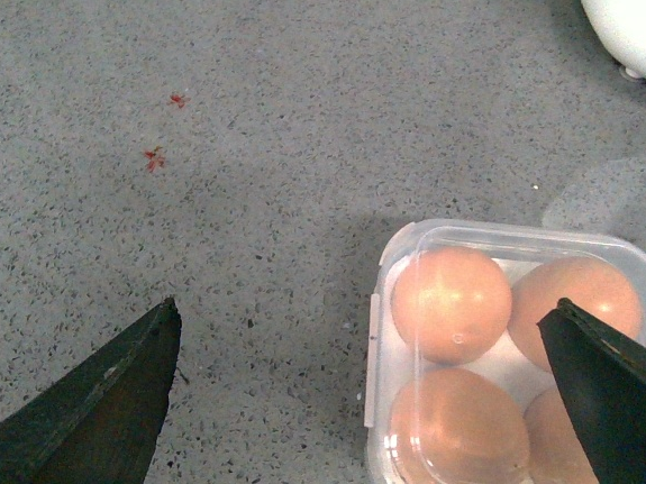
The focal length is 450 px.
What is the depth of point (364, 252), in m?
0.218
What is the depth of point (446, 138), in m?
0.262
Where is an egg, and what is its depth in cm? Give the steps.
Location: (451, 293)
Edge pixels: (392, 304), (510, 304)
Span in pixels = 510 − 392 = 118 px
Real span ≈ 3.8 cm
Distance from the camera = focal length × real span ÷ span in pixels = 450 × 3.8 ÷ 118 = 14.5 cm
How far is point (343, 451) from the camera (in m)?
0.170
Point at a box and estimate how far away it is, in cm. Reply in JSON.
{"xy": [416, 239], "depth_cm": 15.7}
